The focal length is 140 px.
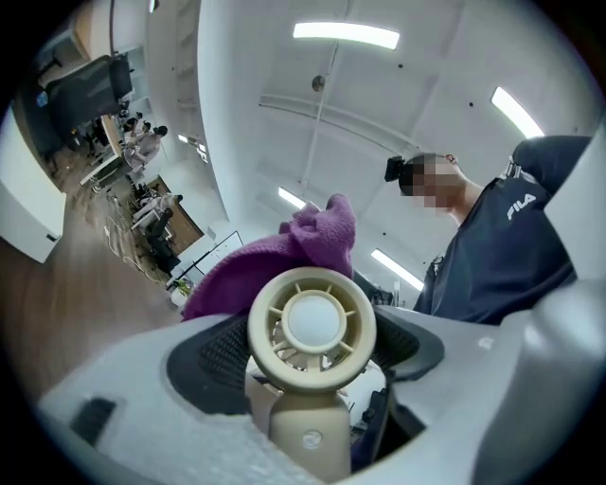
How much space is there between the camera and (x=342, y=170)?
2.45 metres

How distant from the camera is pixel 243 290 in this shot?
0.309 feet

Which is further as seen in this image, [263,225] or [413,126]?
[263,225]

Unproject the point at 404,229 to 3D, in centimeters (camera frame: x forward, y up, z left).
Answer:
(240.2, 18.6, -181.2)

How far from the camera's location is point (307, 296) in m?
0.07

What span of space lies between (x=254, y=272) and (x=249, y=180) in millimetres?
3916

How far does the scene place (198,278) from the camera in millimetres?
2293

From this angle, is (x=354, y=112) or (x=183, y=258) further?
(x=183, y=258)

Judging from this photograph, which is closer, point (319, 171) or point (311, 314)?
point (311, 314)

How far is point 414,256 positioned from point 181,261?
5.30m

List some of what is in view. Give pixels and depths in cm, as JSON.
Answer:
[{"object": "little cream fan", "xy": [311, 324], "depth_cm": 6.6}]

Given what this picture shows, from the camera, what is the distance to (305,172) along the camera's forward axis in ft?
9.02

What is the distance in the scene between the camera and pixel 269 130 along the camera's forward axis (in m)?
2.61

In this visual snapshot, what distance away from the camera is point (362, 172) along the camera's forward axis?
2.27 m

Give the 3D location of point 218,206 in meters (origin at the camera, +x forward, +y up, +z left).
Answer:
(3.969, 1.048, 2.819)

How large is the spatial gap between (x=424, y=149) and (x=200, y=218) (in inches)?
210.03

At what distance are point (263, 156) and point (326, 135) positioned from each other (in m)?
1.76

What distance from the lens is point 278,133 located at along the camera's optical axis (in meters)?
2.55
